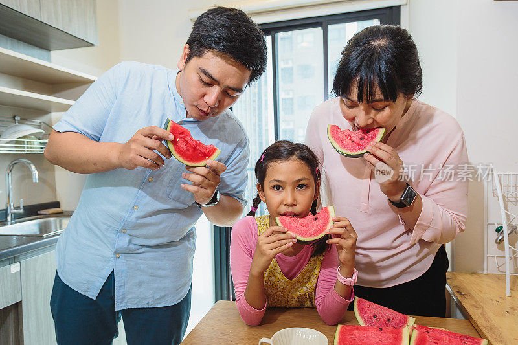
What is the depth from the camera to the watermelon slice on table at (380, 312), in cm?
132.3
